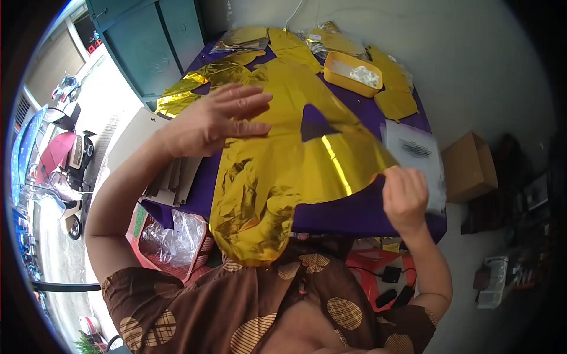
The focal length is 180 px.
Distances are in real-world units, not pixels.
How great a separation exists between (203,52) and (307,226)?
74.7 cm

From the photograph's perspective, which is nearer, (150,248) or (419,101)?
(419,101)

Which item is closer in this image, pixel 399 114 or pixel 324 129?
pixel 324 129

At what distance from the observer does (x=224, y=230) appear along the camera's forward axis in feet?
0.74

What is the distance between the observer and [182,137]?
0.653 feet

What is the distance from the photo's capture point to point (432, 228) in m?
0.36

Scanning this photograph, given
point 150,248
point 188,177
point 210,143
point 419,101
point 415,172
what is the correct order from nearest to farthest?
1. point 210,143
2. point 415,172
3. point 188,177
4. point 419,101
5. point 150,248

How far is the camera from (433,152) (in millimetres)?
428

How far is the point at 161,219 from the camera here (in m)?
0.50

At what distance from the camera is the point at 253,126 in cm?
23.7

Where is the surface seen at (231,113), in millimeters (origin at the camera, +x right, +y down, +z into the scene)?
(-73, -83, 225)

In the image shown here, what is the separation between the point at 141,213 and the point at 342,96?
60.52 inches

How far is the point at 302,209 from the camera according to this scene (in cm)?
37.0

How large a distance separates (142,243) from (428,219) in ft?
4.14

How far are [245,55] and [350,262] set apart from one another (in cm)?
99.2

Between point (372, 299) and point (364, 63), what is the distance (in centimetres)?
93.5

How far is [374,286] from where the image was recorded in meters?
0.61

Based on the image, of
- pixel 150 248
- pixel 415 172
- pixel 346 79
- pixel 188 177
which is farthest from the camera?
pixel 150 248

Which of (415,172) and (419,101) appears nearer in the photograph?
(415,172)

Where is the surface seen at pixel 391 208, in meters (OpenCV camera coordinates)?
(0.169, 0.052, 0.254)

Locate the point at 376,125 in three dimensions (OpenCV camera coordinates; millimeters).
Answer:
(258, -145, 464)

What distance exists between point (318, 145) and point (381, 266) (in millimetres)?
706

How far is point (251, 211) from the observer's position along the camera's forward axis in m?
0.23
